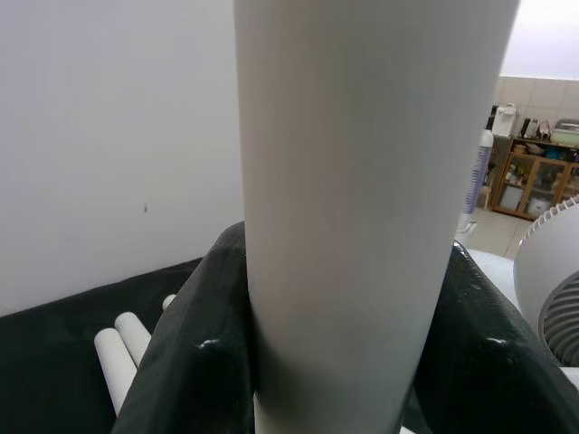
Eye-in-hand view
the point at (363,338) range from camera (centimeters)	5.7
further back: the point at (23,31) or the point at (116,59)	point at (116,59)
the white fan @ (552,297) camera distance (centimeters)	49.1
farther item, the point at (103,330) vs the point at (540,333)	point at (540,333)
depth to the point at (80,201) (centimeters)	47.1
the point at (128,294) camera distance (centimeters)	52.2
